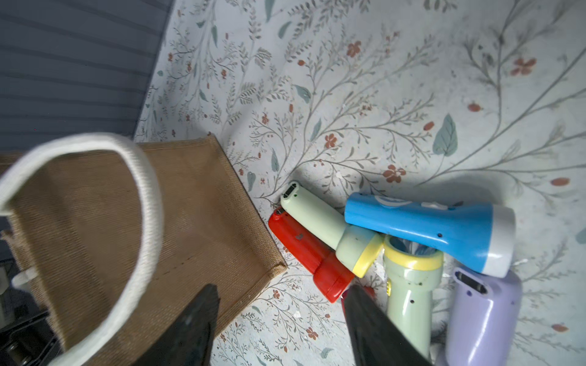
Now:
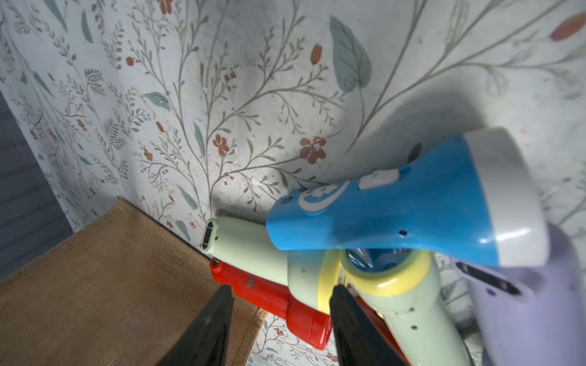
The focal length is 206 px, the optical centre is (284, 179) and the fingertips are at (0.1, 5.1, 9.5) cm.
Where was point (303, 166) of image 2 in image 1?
[381, 181]
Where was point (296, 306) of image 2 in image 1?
[326, 267]
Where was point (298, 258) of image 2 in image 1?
[354, 231]
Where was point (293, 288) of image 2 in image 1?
[340, 249]
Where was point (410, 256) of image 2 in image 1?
[434, 253]
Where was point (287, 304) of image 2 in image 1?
[319, 263]
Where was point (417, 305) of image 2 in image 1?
[424, 282]
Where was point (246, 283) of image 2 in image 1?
[296, 236]
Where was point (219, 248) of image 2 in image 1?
[292, 203]
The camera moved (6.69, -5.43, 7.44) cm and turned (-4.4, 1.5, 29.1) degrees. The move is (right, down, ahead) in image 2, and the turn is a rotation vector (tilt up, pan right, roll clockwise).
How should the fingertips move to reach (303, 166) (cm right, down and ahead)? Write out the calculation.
In image 1: (381, 181)
Lens distortion: small
Without the rotation = (381, 181) rotated by (4.4, -1.5, -29.1) degrees = (361, 120)
Disparity in x = 361 - 303 = 58 px
Pixels from centre = 361 - 284 = 77 px
Depth = (focal length * move right - pixels from centre * move ahead) / disparity = (206 * 6.69 - 77 * 7.44) / 58 = (1378.14 - 572.88) / 58 = 805.26 / 58 = 13.9 cm
Right of the camera = (x - centre x) * depth / focal length = (303 - 284) * 13.9 / 206 = 1.3 cm
Down from the camera = (y - centre y) * depth / focal length = (166 - 179) * 13.9 / 206 = -0.9 cm
From the fingertips = (right, down, depth) - fingertips = (1.3, -0.9, 13.9) - (0.1, 5.1, 9.5) = (1.2, -6.0, 4.4) cm
Between the fingers? no
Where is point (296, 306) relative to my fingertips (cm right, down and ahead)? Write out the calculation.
In image 1: (326, 267)
Lens distortion: small
Without the rotation = (326, 267) rotated by (4.4, -1.5, -29.1) degrees = (352, 220)
Disparity in y = 220 - 306 = -86 px
Pixels from centre = 220 - 179 = 41 px
Depth = (focal length * move down - pixels from centre * move ahead) / disparity = (206 * (-5.43) - 41 * 7.44) / (-86) = (-1118.58 - 305.04) / (-86) = -1423.62 / (-86) = 16.6 cm
Right of the camera ≈ 1.0 cm
Down from the camera ≈ 9.7 cm
From the fingertips = (right, down, depth) - fingertips = (1.0, 9.7, 16.6) - (0.1, 5.1, 9.5) = (0.9, 4.6, 7.1) cm
Between the fingers? no
